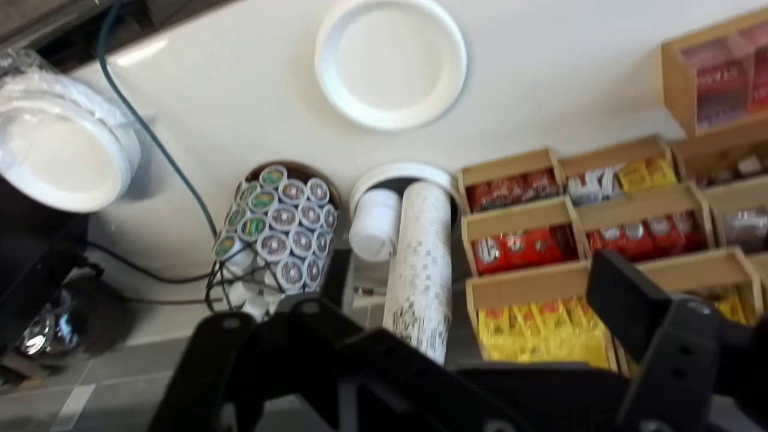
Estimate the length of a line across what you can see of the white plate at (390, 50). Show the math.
True size ≈ 21.5 cm
Edge pixels: (315, 65), (466, 65)
Apparent size = 466 - 315 = 151 px
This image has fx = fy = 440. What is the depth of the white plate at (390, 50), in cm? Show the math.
Depth = focal length · true size / apparent size = 440 · 21.5 / 151 = 62.6 cm
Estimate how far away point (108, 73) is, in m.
0.706
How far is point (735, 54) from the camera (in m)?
0.523
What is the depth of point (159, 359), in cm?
107.3
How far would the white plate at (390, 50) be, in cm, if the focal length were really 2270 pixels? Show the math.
Depth = focal length · true size / apparent size = 2270 · 21.5 / 151 = 323.2 cm
